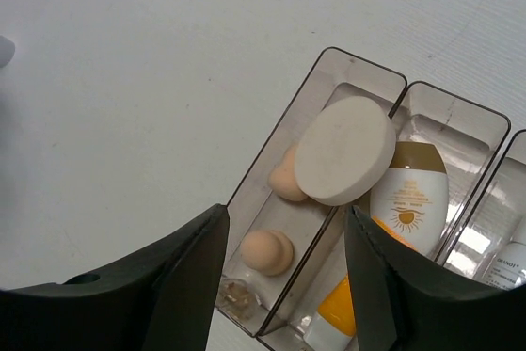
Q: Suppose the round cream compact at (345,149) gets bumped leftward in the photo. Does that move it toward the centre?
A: yes
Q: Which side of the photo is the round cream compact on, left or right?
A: right
